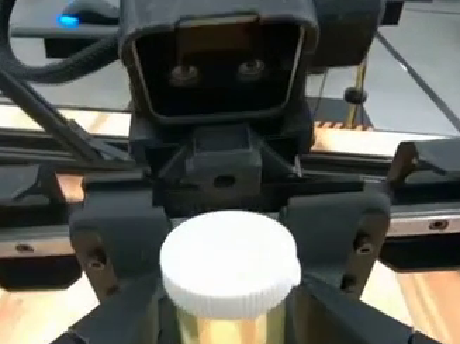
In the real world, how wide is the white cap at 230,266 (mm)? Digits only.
25
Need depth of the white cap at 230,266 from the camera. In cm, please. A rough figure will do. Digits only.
8
